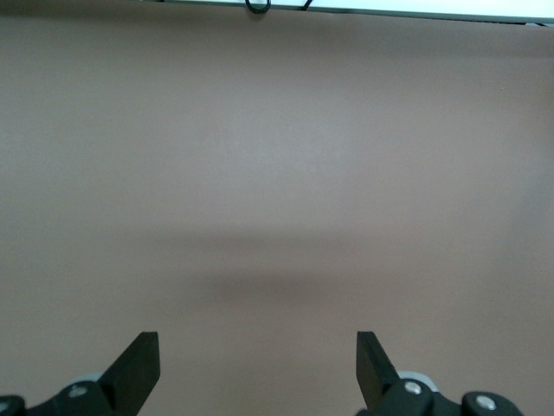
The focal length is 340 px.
[request] depth from camera for the point at x=169, y=145
[A] 1.03 m [B] 0.54 m
[reply] B
[request] Next, the distance between the point at x=332, y=327 and the point at x=289, y=361.
[A] 0.10 m [B] 0.01 m [C] 0.05 m [D] 0.02 m
[reply] A
[request] please estimate depth for the point at x=332, y=327
[A] 0.87 m [B] 0.57 m [C] 1.33 m [D] 2.04 m
[reply] B
